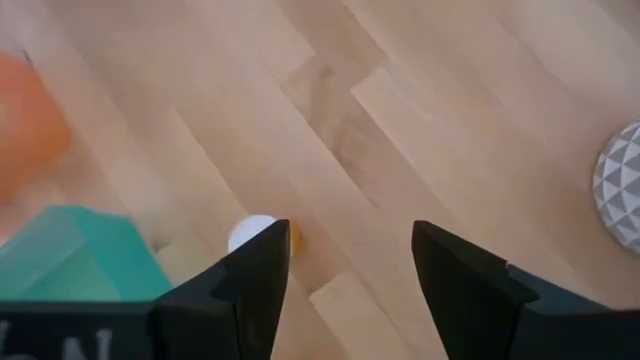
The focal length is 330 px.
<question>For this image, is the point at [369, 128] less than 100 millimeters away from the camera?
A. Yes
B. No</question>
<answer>B.</answer>
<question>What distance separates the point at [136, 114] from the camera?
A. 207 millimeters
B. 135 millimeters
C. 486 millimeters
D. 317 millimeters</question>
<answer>D.</answer>
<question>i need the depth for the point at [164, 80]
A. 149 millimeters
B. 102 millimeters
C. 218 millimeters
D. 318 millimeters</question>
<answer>D.</answer>
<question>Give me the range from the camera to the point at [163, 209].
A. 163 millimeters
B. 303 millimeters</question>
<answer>B.</answer>
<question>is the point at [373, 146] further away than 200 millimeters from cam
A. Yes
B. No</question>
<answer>A.</answer>
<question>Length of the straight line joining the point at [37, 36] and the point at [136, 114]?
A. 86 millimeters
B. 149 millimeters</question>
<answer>B.</answer>
